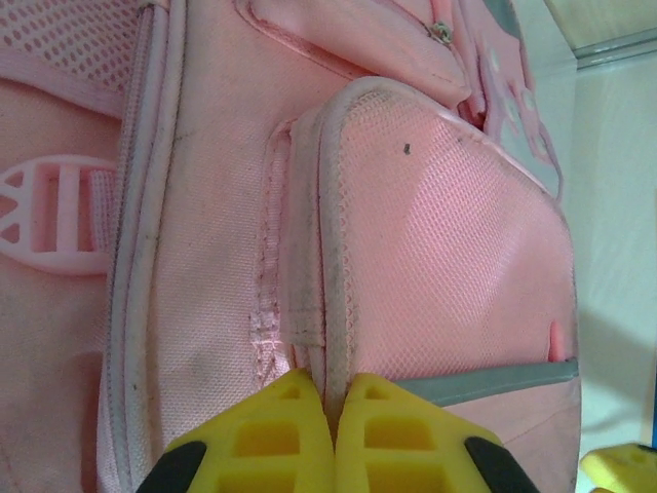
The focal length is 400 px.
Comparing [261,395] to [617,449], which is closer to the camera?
[261,395]

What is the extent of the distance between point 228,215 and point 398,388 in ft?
0.227

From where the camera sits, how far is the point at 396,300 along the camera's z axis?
0.374 ft

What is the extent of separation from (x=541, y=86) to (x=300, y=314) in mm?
602

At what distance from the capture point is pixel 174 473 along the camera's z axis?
0.055 metres

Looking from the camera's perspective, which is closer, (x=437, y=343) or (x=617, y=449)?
(x=437, y=343)

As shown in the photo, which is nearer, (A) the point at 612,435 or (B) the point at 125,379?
(B) the point at 125,379

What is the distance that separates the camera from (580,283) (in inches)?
27.69

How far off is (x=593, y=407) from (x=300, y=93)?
0.777 meters

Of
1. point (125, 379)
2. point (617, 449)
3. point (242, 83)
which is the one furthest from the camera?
point (617, 449)

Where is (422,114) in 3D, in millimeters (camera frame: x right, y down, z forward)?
(29, -40, 123)

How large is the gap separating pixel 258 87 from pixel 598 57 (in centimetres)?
79.8

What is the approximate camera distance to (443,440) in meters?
0.062

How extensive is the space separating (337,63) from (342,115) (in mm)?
62

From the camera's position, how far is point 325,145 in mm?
99

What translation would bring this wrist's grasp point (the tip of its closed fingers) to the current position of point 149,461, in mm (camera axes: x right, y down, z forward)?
(-47, 20, 6)

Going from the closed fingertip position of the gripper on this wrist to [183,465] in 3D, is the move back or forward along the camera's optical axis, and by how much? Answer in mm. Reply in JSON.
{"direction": "back", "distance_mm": 36}

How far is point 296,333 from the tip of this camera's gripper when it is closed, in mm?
17

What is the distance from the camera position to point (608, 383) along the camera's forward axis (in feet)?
2.183

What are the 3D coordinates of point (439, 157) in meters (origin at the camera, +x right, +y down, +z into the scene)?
(0.036, -0.028, 0.130)

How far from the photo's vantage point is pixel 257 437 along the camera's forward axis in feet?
0.229

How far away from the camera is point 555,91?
0.609 metres

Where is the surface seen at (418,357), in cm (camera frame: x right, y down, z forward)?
(2.6, 3.4, 11.9)

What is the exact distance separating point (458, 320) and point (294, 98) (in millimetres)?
94

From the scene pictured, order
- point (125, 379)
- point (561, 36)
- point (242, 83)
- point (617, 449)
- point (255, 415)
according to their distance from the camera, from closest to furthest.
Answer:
point (255, 415)
point (125, 379)
point (242, 83)
point (617, 449)
point (561, 36)

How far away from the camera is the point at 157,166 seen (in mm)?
104

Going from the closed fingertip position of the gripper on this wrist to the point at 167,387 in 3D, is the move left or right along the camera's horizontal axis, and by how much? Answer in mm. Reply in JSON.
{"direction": "left", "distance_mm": 44}
